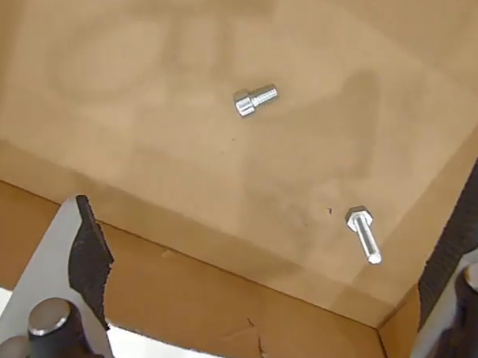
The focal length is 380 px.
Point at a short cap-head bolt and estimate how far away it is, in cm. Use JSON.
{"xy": [255, 98], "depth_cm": 19.2}
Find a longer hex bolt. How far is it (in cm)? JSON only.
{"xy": [363, 233], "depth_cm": 21.4}
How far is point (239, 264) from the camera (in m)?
0.240
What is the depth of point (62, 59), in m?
0.183
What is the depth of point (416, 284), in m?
0.255
